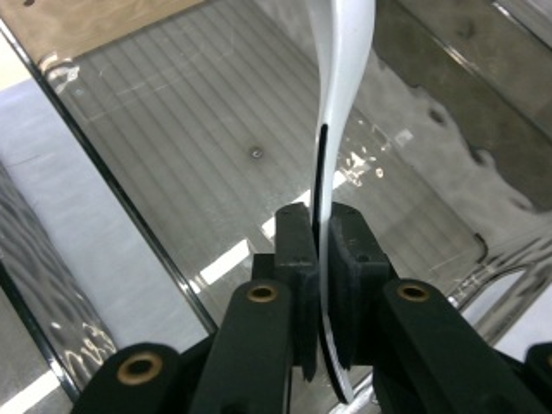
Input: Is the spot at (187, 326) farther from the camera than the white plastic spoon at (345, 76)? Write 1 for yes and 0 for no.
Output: 1
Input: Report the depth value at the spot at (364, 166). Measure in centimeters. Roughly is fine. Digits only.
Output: 22
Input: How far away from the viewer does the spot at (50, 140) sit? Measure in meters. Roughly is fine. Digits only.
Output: 0.21
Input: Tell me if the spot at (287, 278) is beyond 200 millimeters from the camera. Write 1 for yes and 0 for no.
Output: 0
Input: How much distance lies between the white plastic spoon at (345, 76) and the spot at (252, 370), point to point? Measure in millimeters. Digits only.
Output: 70
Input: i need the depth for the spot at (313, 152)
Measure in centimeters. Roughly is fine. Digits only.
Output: 22
